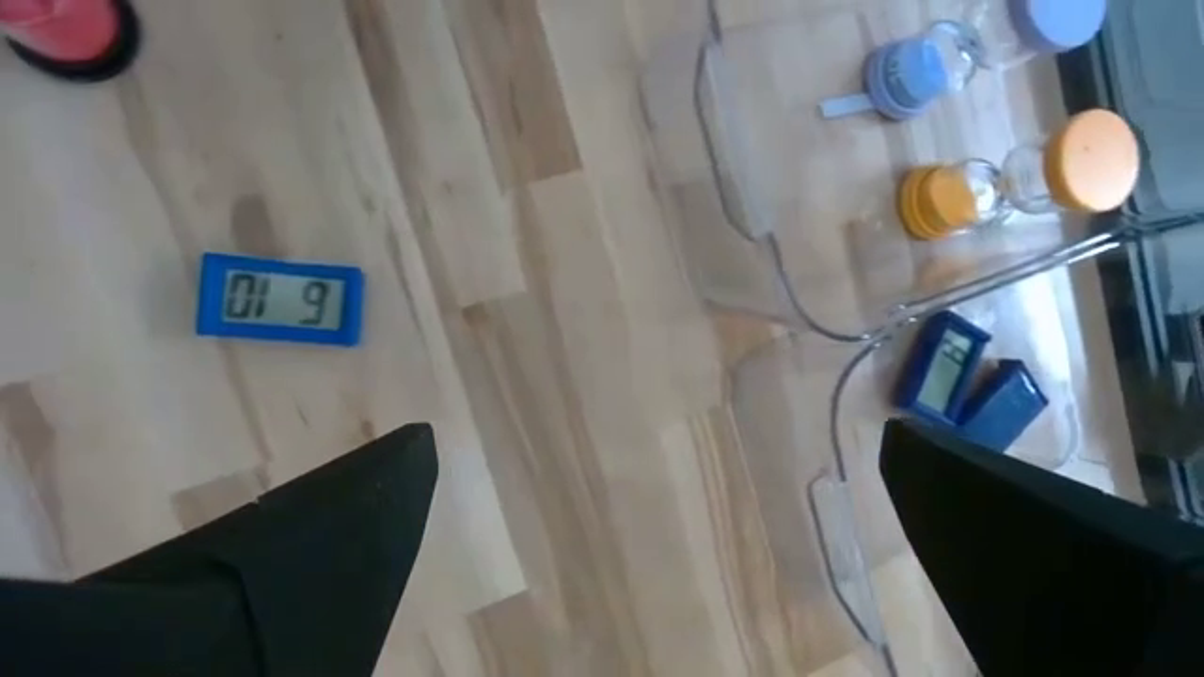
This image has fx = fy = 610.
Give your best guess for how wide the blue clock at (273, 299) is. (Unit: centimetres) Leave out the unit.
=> 3.3
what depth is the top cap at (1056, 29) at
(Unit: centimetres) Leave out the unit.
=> 25.1
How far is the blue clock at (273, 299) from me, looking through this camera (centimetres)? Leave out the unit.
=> 25.9
